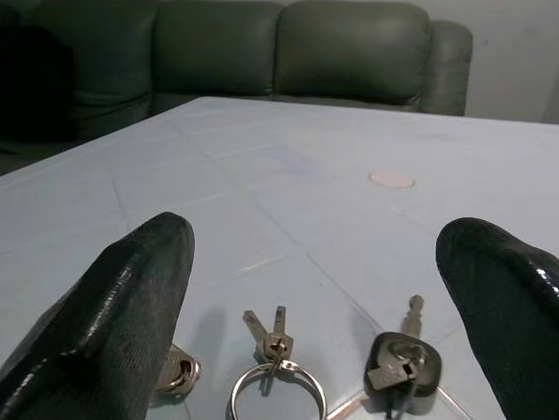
Order the point at (228, 189) and the keys seen at (278, 384) by distance to the camera: which is closest?
A) the keys seen at (278, 384)
B) the point at (228, 189)
A
What's the camera depth reading for the point at (44, 206)?
A) 33.4 cm
B) 69.6 cm
A
Report the depth value at the point at (6, 338).
A) 13.1 cm
B) 30.1 cm
C) 45.6 cm
D) 19.9 cm
D
Estimate the camera's range to the point at (500, 404).
A) 79.1 cm
B) 16.7 cm
C) 36.4 cm
D) 7.7 cm
D
Which one is more distant from the lens: the point at (513, 404) or the point at (324, 179)?
A) the point at (513, 404)
B) the point at (324, 179)
B
